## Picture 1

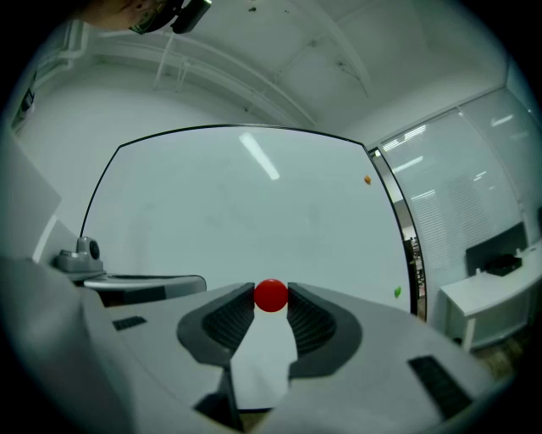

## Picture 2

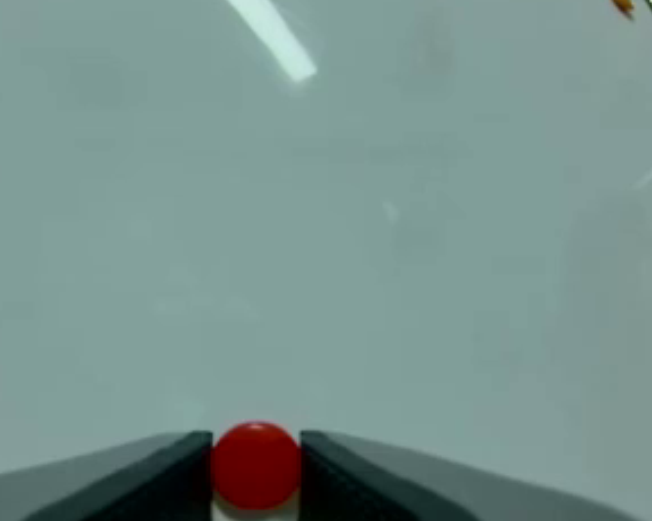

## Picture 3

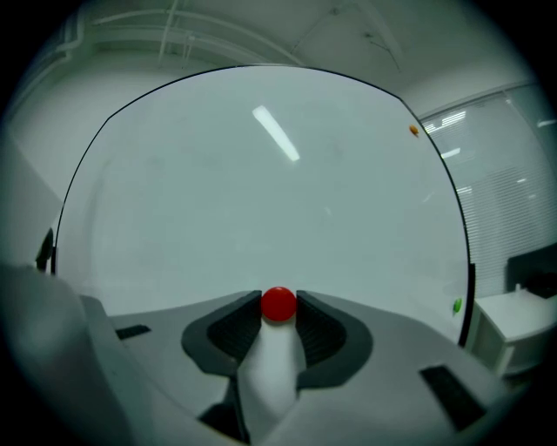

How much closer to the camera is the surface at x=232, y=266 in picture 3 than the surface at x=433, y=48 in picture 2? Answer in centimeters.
4.8 cm
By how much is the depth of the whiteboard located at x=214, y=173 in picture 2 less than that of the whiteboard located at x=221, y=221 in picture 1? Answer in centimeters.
16.1 cm
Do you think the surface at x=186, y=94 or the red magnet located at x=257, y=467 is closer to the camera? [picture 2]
the red magnet located at x=257, y=467
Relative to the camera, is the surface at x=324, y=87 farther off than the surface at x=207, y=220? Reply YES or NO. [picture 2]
YES
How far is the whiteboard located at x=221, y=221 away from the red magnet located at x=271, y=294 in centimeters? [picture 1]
roughly 22.3 cm
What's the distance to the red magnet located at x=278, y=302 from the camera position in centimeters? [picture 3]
roughly 10.0 cm
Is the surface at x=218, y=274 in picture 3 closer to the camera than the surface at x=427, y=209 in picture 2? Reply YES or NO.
YES
